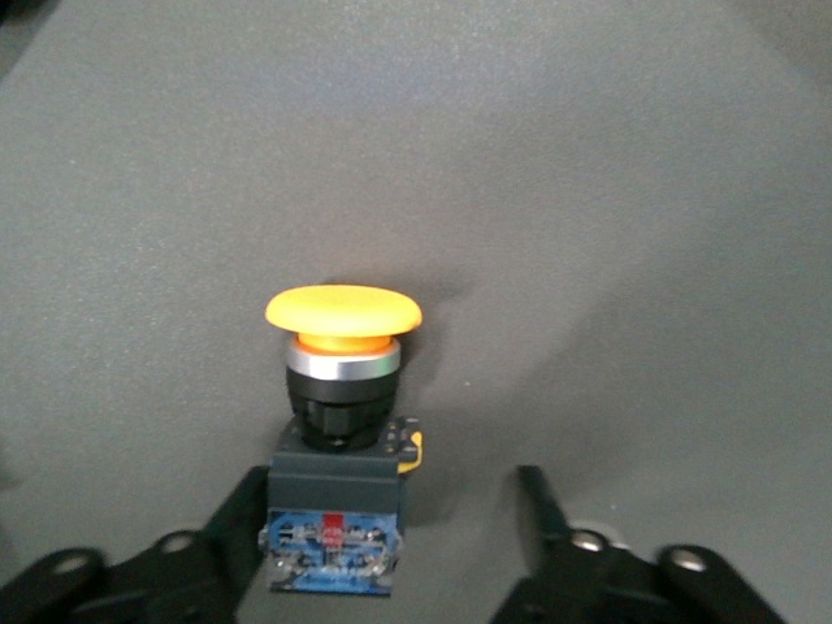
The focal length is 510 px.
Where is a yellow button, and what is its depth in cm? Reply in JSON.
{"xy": [333, 317], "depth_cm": 11.7}
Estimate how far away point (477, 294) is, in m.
0.15
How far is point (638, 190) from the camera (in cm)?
14.8
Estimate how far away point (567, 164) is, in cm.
14.6
